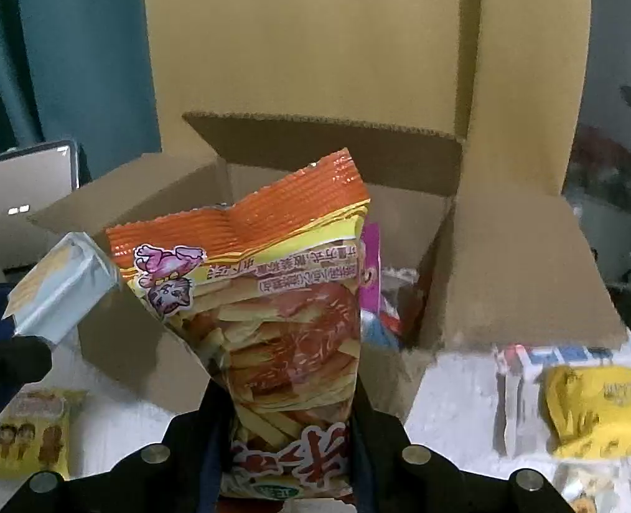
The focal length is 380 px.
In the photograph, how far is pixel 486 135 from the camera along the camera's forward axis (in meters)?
0.308

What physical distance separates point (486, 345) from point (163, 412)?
0.835 ft

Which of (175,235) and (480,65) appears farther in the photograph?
(480,65)

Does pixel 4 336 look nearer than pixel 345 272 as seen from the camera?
No

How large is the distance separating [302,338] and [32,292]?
4.71 inches

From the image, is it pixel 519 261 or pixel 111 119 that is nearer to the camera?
pixel 519 261

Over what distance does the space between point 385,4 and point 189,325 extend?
352mm

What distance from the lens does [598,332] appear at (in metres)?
0.166

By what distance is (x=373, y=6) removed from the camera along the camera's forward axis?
1.007 ft

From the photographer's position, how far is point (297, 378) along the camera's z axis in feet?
0.279

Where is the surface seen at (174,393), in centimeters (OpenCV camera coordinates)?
(-10.2, 9.9, 25.2)

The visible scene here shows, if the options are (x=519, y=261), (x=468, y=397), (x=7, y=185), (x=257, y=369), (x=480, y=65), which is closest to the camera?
(x=257, y=369)

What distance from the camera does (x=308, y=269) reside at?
0.088 meters

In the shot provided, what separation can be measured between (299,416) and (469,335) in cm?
13.5

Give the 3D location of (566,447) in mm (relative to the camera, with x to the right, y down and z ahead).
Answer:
(191, 136, 214)

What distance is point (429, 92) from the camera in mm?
347

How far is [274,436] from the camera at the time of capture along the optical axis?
85mm

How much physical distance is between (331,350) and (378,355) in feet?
0.363

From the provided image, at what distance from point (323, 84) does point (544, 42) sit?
8.54 inches

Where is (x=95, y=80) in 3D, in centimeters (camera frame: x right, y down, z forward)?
(-28.3, -24.0, 40.7)

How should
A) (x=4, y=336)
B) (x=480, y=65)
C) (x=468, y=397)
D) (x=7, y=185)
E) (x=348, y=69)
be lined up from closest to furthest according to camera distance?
(x=4, y=336) → (x=480, y=65) → (x=468, y=397) → (x=348, y=69) → (x=7, y=185)

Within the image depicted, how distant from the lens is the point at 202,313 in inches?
3.33

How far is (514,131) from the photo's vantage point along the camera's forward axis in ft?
0.959
